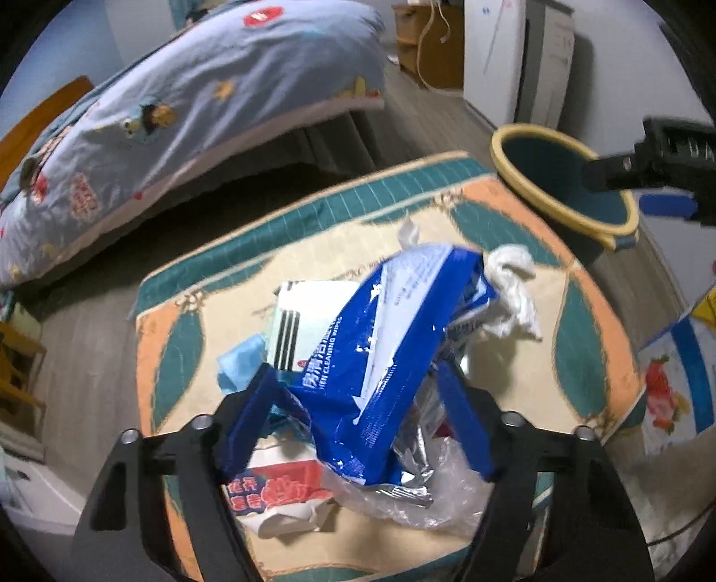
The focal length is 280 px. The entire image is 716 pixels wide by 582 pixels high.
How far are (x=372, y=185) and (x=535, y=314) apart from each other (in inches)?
9.39

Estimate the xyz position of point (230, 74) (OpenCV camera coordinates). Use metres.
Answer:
(-0.220, -0.378, 0.320)

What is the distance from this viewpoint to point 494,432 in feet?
0.22

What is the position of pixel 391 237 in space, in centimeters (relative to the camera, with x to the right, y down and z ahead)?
(3.5, -6.0, 28.2)

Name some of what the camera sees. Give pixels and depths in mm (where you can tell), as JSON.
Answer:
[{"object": "red-printed packet", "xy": [282, 488], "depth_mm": 158}, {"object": "blue cartoon quilt", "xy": [179, 112], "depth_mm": 356}, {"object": "crumpled blue wipes wrapper", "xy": [376, 358]}, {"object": "clear plastic bag", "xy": [439, 493]}, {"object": "quilted table cover", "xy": [175, 358], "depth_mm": 239}]

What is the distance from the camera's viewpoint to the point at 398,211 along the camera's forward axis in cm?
29.9

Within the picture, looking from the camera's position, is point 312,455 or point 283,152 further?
point 283,152

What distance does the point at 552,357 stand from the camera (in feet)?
0.64

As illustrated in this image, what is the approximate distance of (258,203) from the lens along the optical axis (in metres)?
0.70

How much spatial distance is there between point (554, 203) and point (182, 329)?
0.44m

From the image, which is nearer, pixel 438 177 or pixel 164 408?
pixel 164 408

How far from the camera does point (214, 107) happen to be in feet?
1.17

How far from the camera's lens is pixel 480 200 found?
0.962 feet

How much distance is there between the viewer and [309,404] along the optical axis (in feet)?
0.41

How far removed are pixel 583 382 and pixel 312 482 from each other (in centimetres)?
24.0

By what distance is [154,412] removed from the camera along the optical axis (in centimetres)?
20.9

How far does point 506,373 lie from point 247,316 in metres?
0.24

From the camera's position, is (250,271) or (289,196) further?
(289,196)
